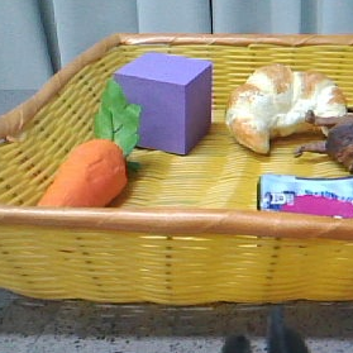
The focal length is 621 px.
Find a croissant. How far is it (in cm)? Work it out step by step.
Position in the image: (282, 102)
Edges: (228, 127), (328, 78)
Size in pixels = √((328 - 228)² + (127 - 78)²) = 111 px
Real size ≈ 9.3 cm
Depth = focal length × real size / size in pixels = 621 × 9.3 / 111 = 52.0 cm
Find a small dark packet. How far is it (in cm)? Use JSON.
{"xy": [339, 195], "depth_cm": 30.7}
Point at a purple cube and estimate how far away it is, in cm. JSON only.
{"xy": [165, 99], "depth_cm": 47.6}
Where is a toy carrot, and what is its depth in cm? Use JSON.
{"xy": [88, 169], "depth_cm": 38.3}
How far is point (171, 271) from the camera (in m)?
0.274
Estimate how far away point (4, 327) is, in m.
0.299
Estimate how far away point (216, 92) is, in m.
0.596
